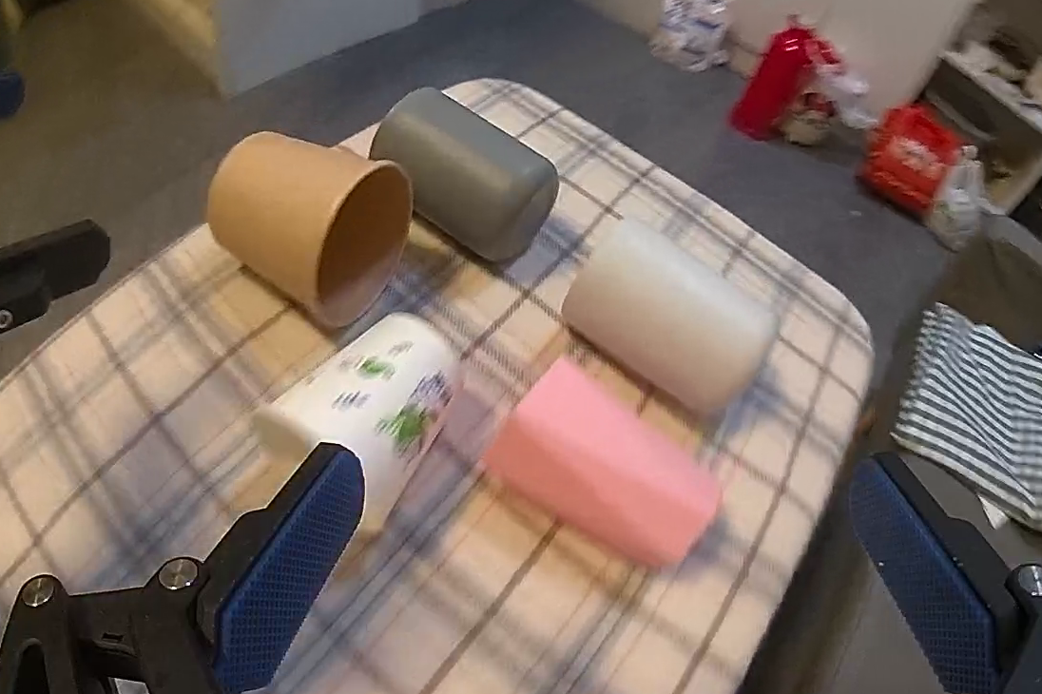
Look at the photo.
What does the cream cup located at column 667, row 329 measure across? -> 7.1 centimeters
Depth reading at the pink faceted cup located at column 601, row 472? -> 23.4 centimeters
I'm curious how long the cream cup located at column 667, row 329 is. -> 10.4 centimeters
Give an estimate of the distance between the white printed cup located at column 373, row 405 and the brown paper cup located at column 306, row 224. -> 9.2 centimeters
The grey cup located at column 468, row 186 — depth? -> 31.5 centimeters
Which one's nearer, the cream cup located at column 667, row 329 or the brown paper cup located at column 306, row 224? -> the brown paper cup
